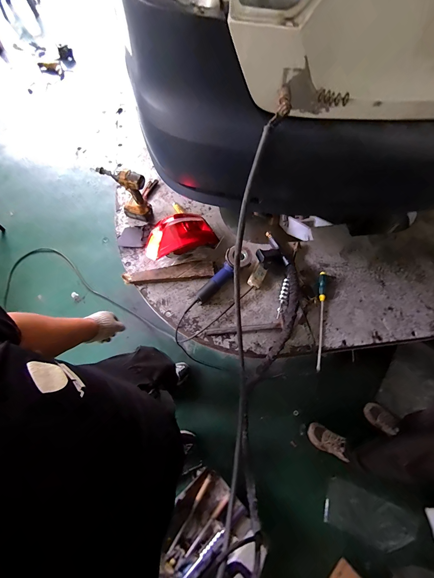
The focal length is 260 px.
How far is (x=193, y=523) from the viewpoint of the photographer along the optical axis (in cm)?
113.3

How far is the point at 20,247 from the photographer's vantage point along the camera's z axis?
1736 millimetres

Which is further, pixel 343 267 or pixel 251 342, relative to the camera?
pixel 343 267

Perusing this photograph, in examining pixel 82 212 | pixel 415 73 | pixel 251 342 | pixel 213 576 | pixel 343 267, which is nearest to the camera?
pixel 415 73

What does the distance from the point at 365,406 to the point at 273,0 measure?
1.593 meters

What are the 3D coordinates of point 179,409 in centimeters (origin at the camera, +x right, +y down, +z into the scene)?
(-19.5, 63.5, 136.6)

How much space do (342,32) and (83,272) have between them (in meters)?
1.636

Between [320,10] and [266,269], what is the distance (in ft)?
2.485

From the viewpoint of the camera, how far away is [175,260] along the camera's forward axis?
3.684 ft

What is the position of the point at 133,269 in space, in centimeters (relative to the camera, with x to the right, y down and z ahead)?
(-35.7, -8.2, 111.5)

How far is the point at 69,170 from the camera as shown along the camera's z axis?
6.613ft

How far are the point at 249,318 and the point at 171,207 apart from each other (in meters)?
0.636

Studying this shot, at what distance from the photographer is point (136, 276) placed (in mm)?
1083

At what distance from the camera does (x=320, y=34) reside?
456 mm

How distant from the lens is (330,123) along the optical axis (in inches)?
22.08

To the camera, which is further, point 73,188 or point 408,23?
point 73,188

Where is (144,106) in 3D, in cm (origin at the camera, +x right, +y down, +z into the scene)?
(-17.7, -44.7, 63.6)

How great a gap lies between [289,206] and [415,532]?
1573 millimetres

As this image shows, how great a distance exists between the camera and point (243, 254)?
1045 millimetres

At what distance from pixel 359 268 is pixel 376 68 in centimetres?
78.9

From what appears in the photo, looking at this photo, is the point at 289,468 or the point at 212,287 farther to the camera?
the point at 289,468

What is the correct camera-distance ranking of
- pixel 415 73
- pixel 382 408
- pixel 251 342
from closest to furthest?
pixel 415 73 < pixel 251 342 < pixel 382 408

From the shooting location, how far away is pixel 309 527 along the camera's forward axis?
1171mm
